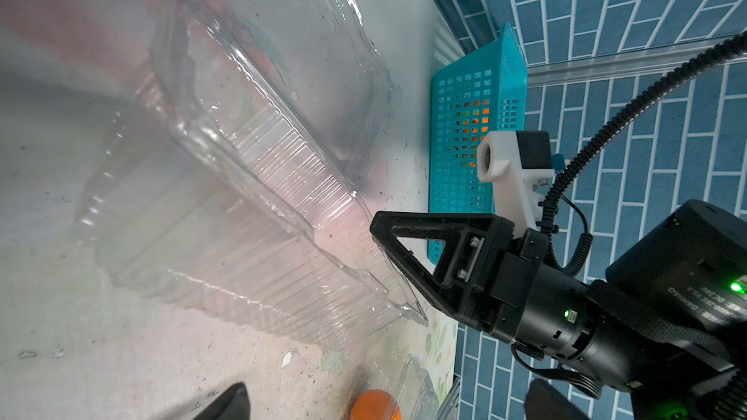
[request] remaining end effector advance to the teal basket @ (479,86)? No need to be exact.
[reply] 35 centimeters.
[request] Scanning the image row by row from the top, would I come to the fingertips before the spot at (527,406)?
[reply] Yes.
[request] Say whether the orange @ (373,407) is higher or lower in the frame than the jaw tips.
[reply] Lower.
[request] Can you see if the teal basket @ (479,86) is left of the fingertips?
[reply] No.
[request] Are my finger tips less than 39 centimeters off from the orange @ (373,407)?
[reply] Yes.
